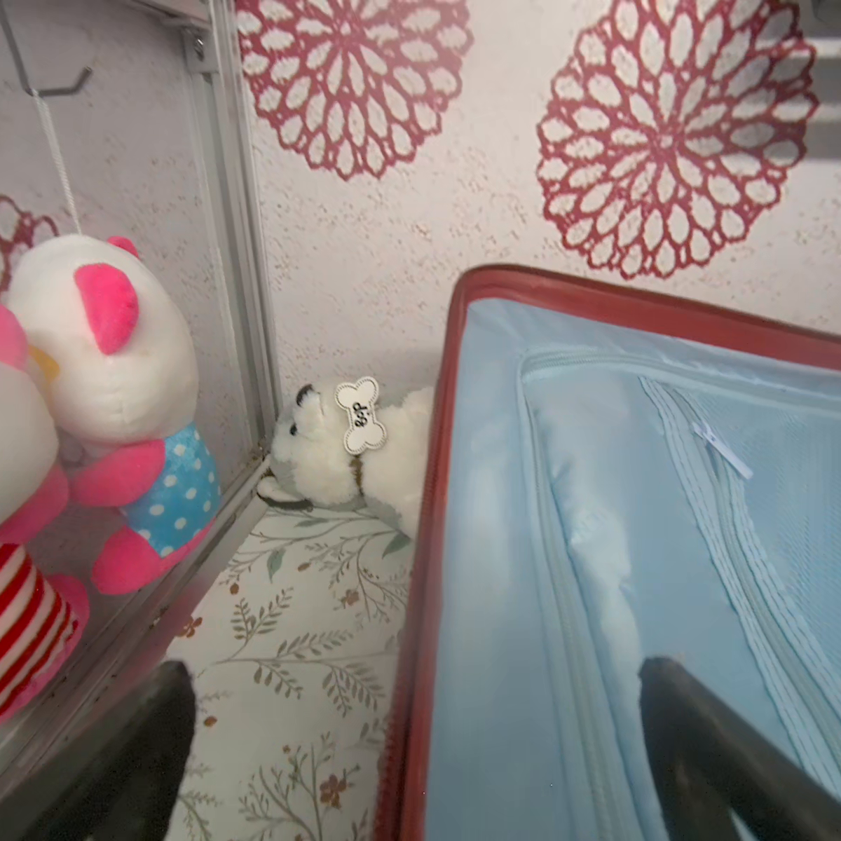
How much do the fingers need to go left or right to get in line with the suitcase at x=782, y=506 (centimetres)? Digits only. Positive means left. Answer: -13.1
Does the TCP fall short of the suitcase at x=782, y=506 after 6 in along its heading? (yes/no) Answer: No.
